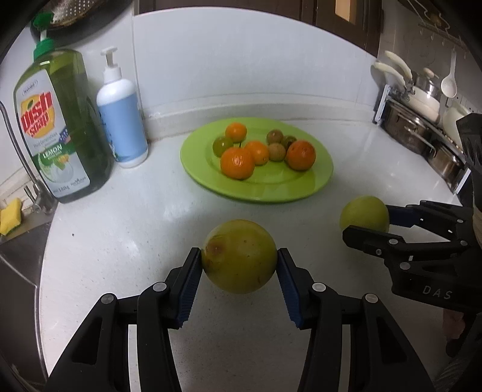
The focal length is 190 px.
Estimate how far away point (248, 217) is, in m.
0.192
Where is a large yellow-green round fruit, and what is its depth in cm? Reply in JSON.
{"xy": [240, 256], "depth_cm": 9.6}
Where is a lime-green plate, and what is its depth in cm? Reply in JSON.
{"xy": [273, 183], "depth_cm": 22.0}
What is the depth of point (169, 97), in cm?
27.5
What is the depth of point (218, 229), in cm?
11.0
